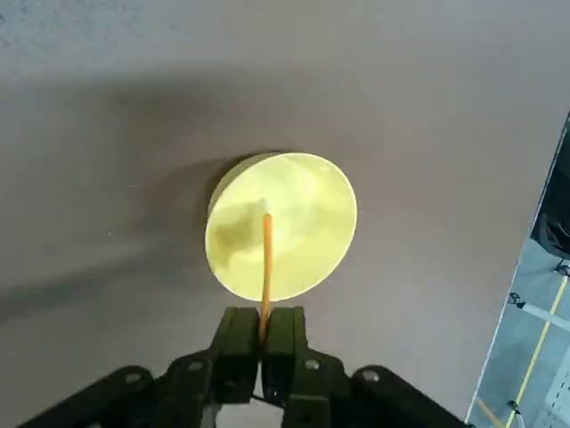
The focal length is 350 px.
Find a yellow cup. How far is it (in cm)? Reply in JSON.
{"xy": [307, 195], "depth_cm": 28.9}
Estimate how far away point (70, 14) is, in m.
0.187
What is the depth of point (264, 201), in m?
0.279
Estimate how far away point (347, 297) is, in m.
0.373
